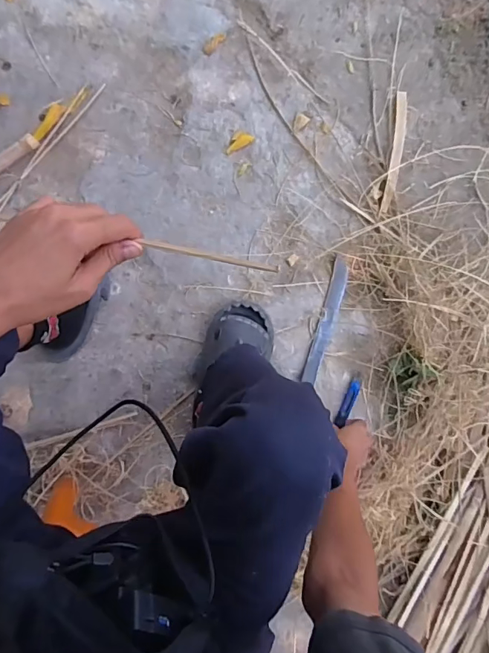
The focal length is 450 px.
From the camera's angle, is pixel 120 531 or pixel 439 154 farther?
pixel 439 154

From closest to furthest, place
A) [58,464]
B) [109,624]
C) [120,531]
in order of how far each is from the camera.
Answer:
[109,624]
[120,531]
[58,464]

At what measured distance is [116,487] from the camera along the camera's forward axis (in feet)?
2.875

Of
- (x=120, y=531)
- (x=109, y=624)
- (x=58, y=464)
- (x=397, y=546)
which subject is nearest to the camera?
(x=109, y=624)

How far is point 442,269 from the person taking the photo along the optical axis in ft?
3.102

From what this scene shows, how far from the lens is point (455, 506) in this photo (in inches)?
37.26

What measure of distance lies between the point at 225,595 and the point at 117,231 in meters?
0.339

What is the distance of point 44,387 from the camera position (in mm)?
882

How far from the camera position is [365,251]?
3.181 ft

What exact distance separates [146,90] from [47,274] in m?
0.749

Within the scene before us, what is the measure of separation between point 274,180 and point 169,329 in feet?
1.272

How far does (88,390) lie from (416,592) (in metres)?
0.792

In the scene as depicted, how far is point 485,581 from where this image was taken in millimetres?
939

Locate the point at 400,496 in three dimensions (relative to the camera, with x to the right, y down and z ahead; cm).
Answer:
(32.3, 35.1, 92.7)

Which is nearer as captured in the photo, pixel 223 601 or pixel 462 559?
pixel 223 601

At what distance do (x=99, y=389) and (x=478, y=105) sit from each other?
102.7cm

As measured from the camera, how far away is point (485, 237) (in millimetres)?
966

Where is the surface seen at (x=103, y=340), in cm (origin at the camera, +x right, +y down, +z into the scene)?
(-28.5, 2.8, 90.8)

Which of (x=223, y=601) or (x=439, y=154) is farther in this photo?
(x=439, y=154)

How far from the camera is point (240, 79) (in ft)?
3.164

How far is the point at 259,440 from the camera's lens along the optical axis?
0.367 m

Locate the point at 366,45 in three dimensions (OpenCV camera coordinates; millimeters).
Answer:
(267, -617, 988)

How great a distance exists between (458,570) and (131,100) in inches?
47.15
